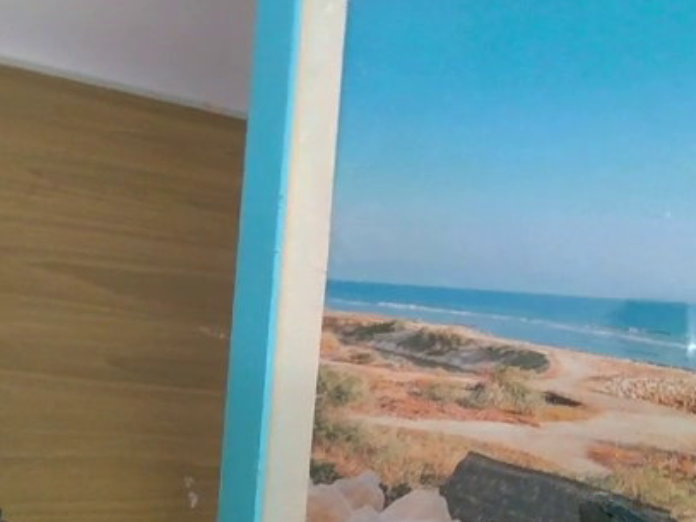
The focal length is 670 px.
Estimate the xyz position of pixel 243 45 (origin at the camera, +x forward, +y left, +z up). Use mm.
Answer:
(631, 98, 200)

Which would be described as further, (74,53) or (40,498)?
(74,53)

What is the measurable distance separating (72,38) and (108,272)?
0.254 meters

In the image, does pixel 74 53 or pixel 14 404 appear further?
pixel 74 53

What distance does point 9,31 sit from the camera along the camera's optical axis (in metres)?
0.560

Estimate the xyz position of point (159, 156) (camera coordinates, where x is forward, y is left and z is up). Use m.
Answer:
(0.556, 0.158, 0.087)

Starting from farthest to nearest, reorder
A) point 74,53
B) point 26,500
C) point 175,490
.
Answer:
1. point 74,53
2. point 175,490
3. point 26,500

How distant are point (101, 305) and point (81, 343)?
3.4 centimetres

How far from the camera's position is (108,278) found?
1.460ft

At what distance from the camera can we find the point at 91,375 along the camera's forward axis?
38.9 cm

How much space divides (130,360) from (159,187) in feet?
0.567

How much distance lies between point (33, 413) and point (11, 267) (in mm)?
107

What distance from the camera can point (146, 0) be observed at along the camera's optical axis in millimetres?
574

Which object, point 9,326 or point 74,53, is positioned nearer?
point 9,326

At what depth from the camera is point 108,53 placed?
59.9cm

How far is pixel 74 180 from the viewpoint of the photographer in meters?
0.491

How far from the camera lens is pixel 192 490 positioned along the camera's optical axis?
37.1 centimetres

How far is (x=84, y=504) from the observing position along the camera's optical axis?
33.6 centimetres

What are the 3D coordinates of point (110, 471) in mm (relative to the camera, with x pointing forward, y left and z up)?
(355, 132, -117)

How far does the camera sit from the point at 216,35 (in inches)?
24.24

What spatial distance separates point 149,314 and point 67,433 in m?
0.106

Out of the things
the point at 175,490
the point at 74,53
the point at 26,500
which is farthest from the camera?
the point at 74,53
